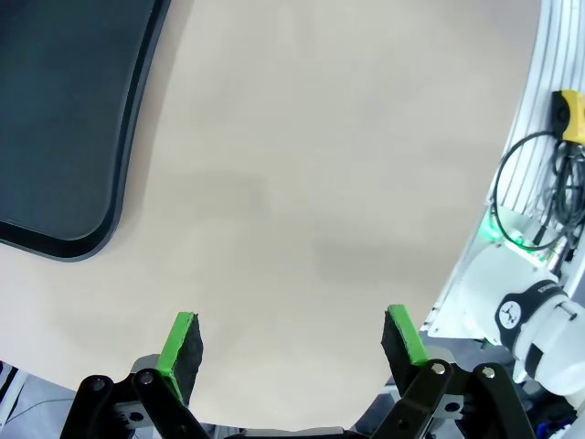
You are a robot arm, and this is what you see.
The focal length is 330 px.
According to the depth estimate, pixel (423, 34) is 215 mm from the camera.
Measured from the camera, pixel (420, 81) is 229 mm away.
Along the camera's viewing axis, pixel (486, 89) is 237 mm out.
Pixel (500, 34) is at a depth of 219 mm.
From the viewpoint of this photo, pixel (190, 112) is 215 mm away.
